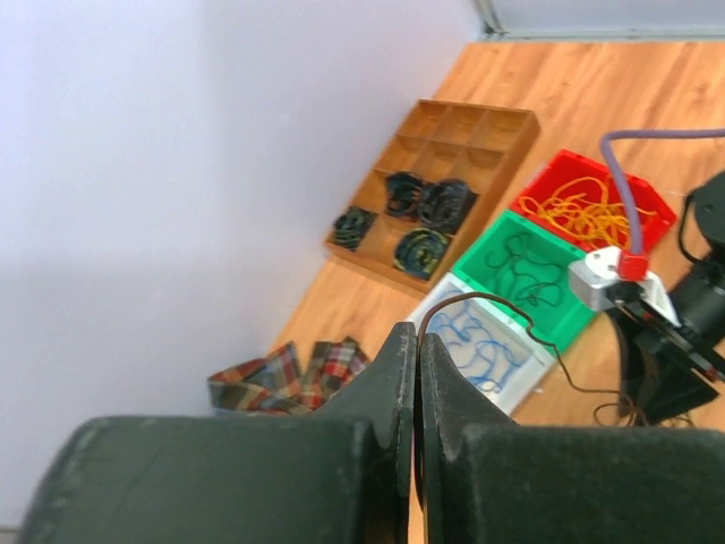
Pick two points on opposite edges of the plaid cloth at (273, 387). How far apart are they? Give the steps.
Real size ≈ 26.9 cm
Endpoints: (217, 411), (362, 351)
Apparent size = sqrt((362 - 217)^2 + (411 - 351)^2) = 157 px
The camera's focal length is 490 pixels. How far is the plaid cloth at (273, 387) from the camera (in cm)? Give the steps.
Distance from the camera = focal length * real size / apparent size = 490 * 26.9 / 157 = 84.0 cm
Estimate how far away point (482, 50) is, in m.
1.019
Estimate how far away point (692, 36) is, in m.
0.809
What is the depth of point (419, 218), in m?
0.788
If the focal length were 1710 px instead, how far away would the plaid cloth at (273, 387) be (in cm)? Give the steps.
Distance from the camera = focal length * real size / apparent size = 1710 * 26.9 / 157 = 293.0 cm
